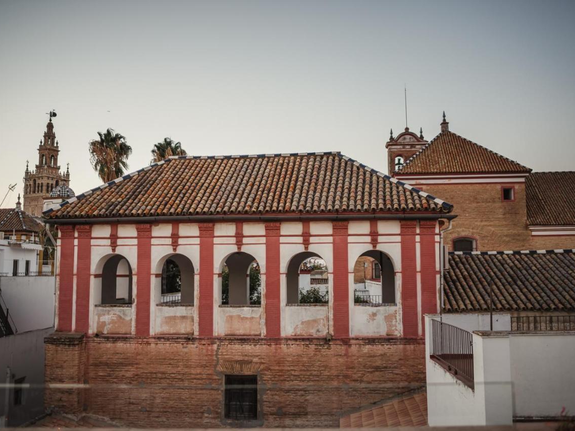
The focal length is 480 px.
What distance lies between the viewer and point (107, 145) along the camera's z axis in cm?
2785

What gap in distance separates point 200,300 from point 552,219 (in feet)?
69.6

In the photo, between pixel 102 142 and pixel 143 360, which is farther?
pixel 102 142

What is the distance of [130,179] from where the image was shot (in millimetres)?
16534

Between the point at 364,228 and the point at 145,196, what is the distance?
693 centimetres

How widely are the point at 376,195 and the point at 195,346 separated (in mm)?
6846

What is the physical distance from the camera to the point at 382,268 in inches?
667

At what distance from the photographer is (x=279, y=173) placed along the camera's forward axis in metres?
16.1

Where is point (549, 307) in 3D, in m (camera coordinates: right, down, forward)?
(7.07, 2.49, 12.86)

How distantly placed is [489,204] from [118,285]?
19457 millimetres

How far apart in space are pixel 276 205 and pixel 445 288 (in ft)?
17.9

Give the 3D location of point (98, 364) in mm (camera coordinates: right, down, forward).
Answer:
(-5482, 4331, 13933)

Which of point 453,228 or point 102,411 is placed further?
point 453,228

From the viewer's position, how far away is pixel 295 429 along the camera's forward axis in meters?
5.42

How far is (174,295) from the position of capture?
20310mm

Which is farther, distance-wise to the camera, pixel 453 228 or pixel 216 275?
pixel 453 228

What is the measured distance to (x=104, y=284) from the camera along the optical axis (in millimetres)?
16636

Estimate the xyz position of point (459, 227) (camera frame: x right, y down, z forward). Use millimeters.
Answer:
(9352, 673, 25964)

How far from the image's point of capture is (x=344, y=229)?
13.6 metres

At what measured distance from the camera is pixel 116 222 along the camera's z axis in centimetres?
1427

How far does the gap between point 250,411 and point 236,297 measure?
5066mm
